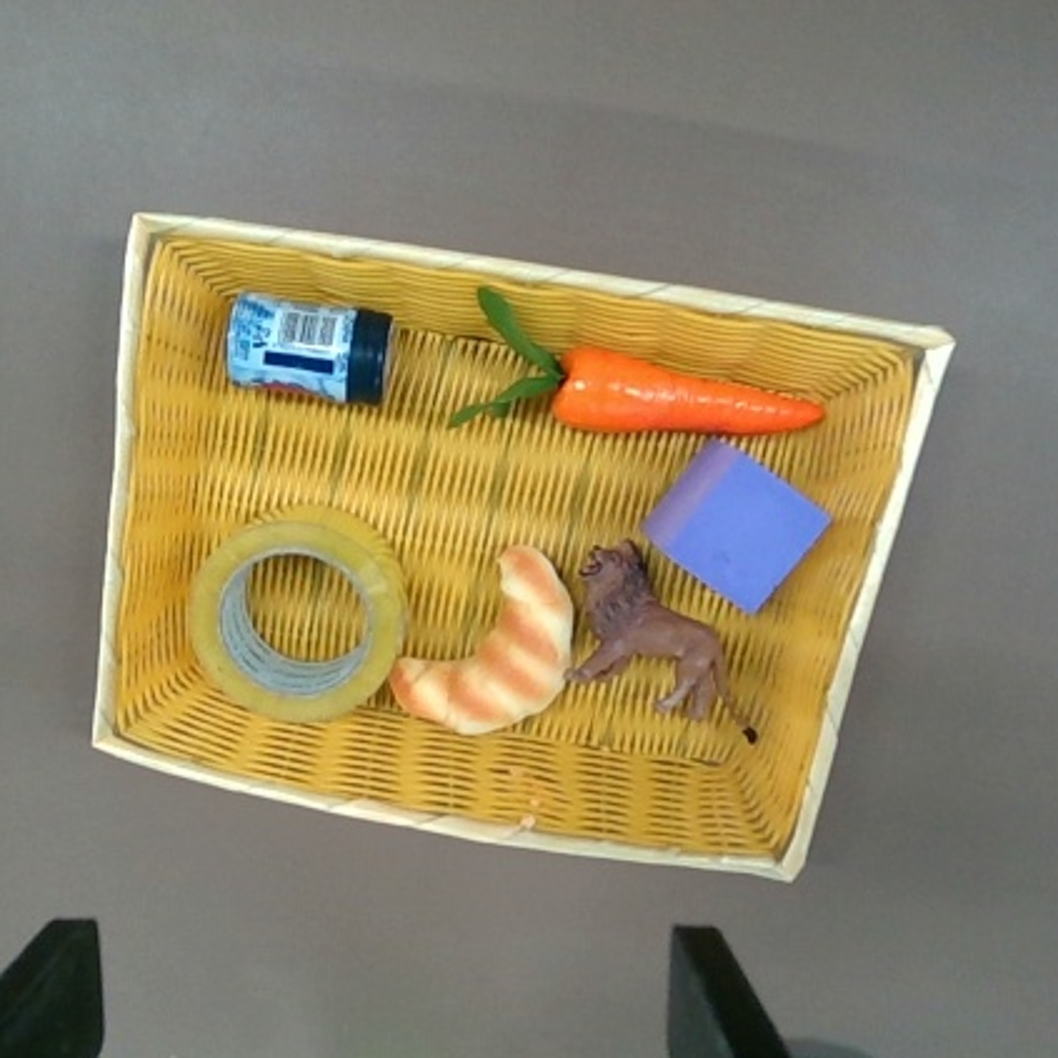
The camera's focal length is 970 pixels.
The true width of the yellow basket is 381 mm.
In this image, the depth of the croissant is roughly 528 mm.
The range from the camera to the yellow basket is 551 mm.
